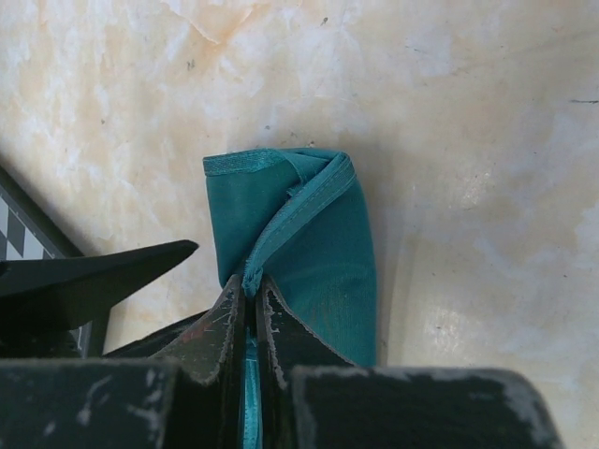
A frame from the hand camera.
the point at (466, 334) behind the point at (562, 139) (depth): 27 mm
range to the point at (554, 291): 147 mm
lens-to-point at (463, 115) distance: 154 mm
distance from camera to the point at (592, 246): 139 mm
